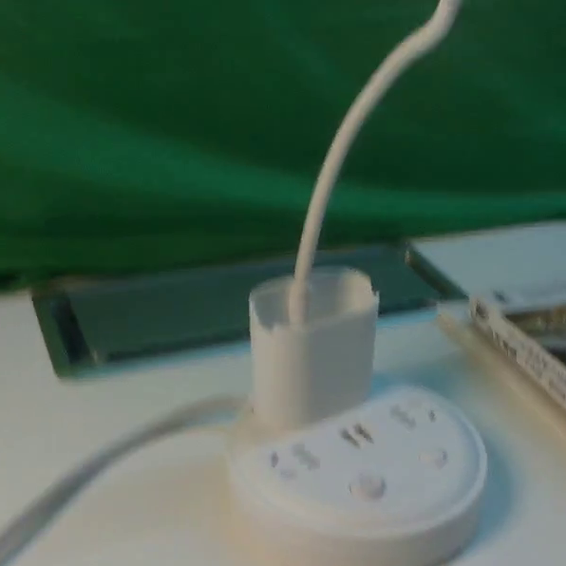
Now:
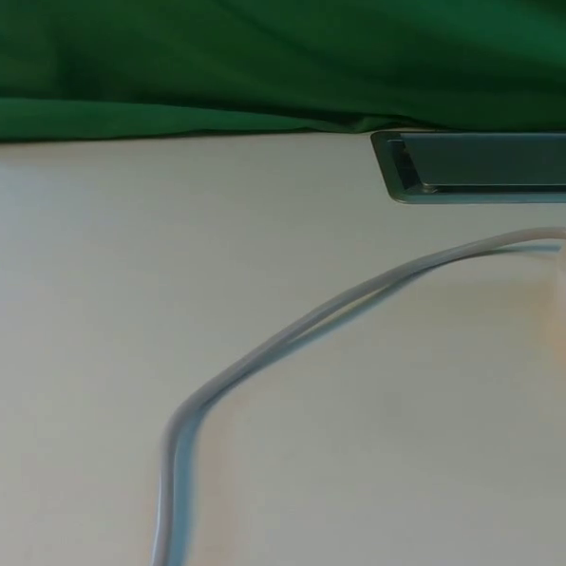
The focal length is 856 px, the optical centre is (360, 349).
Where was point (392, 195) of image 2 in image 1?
[58, 372]
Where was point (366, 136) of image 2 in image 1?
[25, 297]
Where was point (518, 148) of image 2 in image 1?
[187, 292]
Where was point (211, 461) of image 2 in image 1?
out of view
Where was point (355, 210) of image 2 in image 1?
[18, 398]
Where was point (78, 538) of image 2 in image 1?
out of view
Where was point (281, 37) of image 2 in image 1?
out of view
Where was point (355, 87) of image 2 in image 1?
[4, 249]
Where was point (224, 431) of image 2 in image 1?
out of view
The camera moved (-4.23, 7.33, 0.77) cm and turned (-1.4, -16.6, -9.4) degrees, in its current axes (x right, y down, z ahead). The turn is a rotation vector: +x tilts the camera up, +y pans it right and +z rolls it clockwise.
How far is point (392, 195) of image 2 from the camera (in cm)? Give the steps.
In image 1: (58, 372)
Lens distortion: small
Without the rotation = (58, 372) rotated by (1.4, 16.6, 9.4) degrees = (319, 323)
Disparity in y = 323 - 195 = 128 px
Pixels from centre = 323 - 349 = -26 px
Depth = (focal length * move down - pixels from centre * move ahead) / disparity = (856 * 7.33 - (-26) * 0.77) / 128 = (6274.48 - (-20.02)) / 128 = 6294.5 / 128 = 49.2 cm
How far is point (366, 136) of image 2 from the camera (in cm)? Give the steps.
In image 1: (25, 297)
Lens distortion: small
Without the rotation = (25, 297) rotated by (1.4, 16.6, 9.4) degrees = (301, 249)
Disparity in y = 249 - 136 = 113 px
Pixels from centre = 249 - 349 = -100 px
Depth = (focal length * move down - pixels from centre * move ahead) / disparity = (856 * 7.33 - (-100) * 0.77) / 113 = (6274.48 - (-77)) / 113 = 6351.48 / 113 = 56.2 cm
